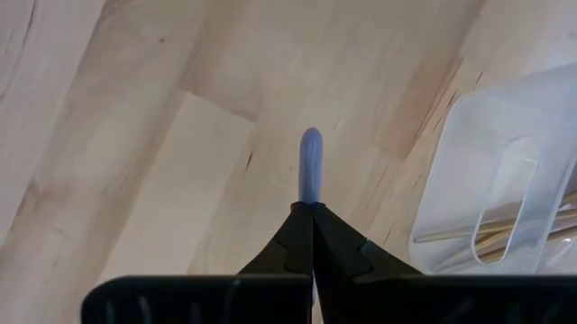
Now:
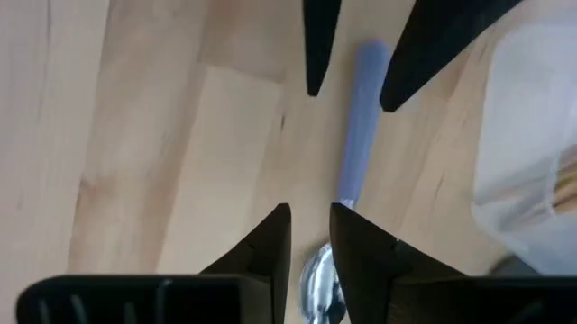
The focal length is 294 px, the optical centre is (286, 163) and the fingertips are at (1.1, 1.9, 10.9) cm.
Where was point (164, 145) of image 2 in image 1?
[128, 160]
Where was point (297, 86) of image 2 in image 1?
[268, 127]
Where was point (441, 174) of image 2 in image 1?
[390, 227]
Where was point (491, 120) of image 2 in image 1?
[436, 174]
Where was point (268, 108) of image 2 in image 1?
[238, 143]
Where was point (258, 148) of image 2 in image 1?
[222, 178]
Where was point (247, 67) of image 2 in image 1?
[225, 101]
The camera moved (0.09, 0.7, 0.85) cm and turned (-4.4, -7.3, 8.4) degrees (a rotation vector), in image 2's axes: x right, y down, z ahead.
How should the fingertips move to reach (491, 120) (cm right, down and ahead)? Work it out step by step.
Same point in image 1: (436, 174)
Lens distortion: small
With the camera's turn undone = (436, 174) rotated by (4.4, 7.3, -8.4) degrees = (486, 125)
Disparity in x = 486 - 491 = -5 px, too small to triangulate
Depth ≈ 16.6 cm
Right of the camera = (x - centre x) × depth / focal length = (491 - 286) × 16.6 / 294 = 11.6 cm
Down from the camera = (y - centre y) × depth / focal length = (120 - 163) × 16.6 / 294 = -2.4 cm
From the fingertips = (right, down, depth) - fingertips = (11.6, -2.4, 16.6) - (1.1, 1.9, 10.9) = (10.5, -4.3, 5.7) cm
Between the fingers? no
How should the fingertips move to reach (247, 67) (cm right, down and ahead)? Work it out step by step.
Same point in image 1: (225, 101)
Lens distortion: small
With the camera's turn undone = (225, 101) rotated by (4.4, 7.3, -8.4) degrees = (252, 85)
Disparity in y = 85 - 67 = 18 px
Pixels from centre = 85 - 163 = -78 px
Depth = (focal length × move down - pixels from centre × move ahead) / disparity = (294 × 0.7 - (-78) × 0.85) / 18 = (205.8 - (-66.3)) / 18 = 272.1 / 18 = 15.1 cm
Right of the camera = (x - centre x) × depth / focal length = (247 - 286) × 15.1 / 294 = -2.0 cm
Down from the camera = (y - centre y) × depth / focal length = (67 - 163) × 15.1 / 294 = -4.9 cm
From the fingertips = (right, down, depth) - fingertips = (-2.0, -4.9, 15.1) - (1.1, 1.9, 10.9) = (-3.1, -6.8, 4.2) cm
Between the fingers? no
